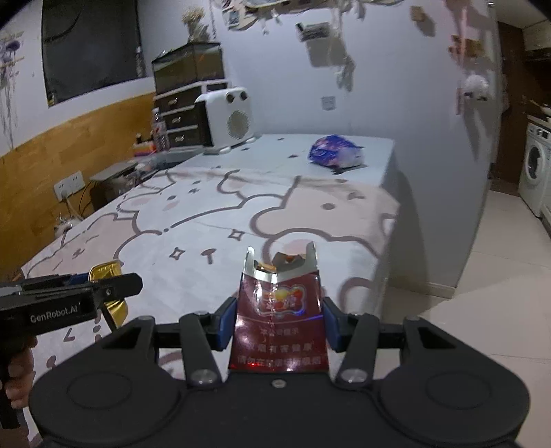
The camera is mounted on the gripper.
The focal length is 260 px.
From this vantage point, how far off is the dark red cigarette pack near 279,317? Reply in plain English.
It's about 12.2 centimeters away.
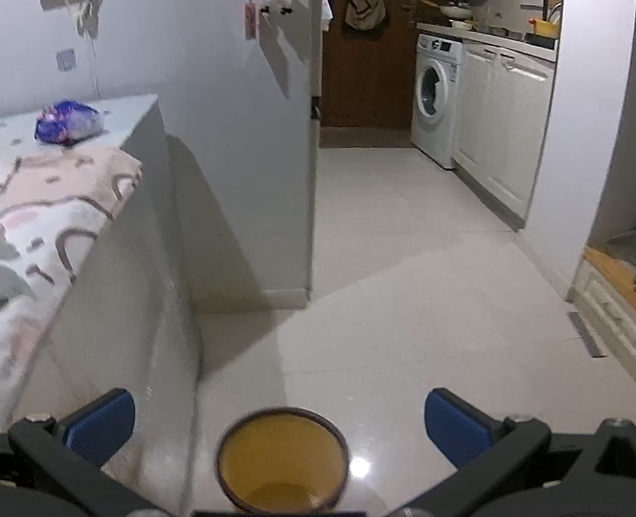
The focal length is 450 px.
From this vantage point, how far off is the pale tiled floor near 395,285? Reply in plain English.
It's about 167.8 centimeters away.
